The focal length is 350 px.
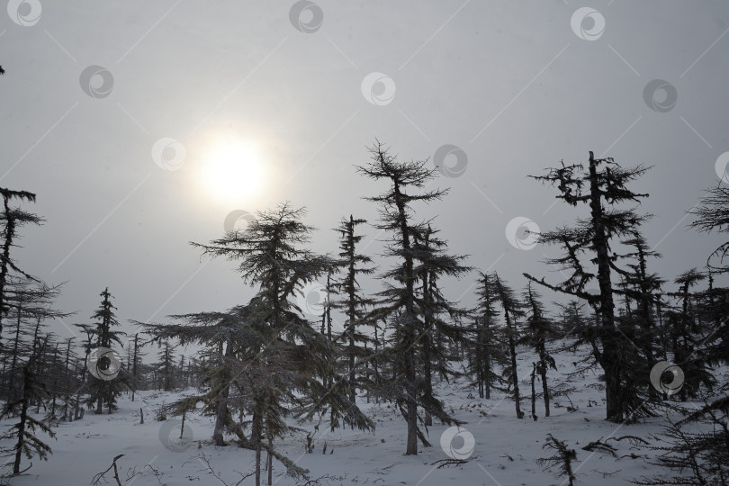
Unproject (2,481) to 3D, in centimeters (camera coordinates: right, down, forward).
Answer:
(-1357, 892, 1297)

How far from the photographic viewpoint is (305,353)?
14672 millimetres

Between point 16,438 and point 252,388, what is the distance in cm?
2617

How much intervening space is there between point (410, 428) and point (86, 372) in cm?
5352

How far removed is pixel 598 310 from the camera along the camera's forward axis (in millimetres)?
17266

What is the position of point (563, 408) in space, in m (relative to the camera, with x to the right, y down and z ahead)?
(17.42, 14.43, 30.27)

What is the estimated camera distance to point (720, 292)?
8.02 meters

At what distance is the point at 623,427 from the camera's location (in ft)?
53.0

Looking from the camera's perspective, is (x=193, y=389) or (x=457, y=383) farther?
(x=193, y=389)

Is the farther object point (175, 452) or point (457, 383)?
point (457, 383)

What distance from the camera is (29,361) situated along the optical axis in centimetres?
1395

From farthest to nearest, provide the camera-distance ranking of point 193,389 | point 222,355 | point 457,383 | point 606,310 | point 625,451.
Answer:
point 193,389 > point 457,383 > point 606,310 > point 625,451 > point 222,355

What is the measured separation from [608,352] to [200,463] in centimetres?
1937

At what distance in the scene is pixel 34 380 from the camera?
13984 millimetres

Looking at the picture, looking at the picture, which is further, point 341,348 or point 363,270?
point 363,270

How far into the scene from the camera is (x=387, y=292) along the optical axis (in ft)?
54.3

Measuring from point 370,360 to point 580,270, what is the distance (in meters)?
11.2

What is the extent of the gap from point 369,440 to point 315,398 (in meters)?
8.38

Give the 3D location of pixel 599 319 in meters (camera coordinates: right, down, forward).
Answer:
(12.32, 4.03, 18.12)

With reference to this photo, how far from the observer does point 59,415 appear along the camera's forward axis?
111 ft

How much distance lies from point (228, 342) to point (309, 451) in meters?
8.17

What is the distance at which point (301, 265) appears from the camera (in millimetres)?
14695

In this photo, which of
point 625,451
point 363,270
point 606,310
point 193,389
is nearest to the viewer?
point 625,451
